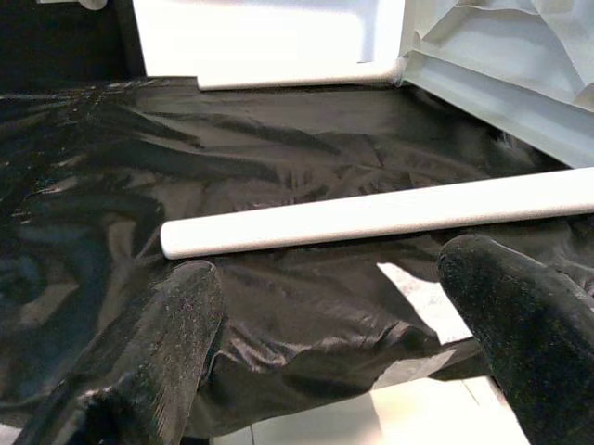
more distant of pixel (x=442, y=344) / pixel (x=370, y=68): Pixel (x=370, y=68).
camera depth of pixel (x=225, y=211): 305 mm.
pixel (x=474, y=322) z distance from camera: 90 mm.
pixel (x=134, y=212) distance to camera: 297 mm.
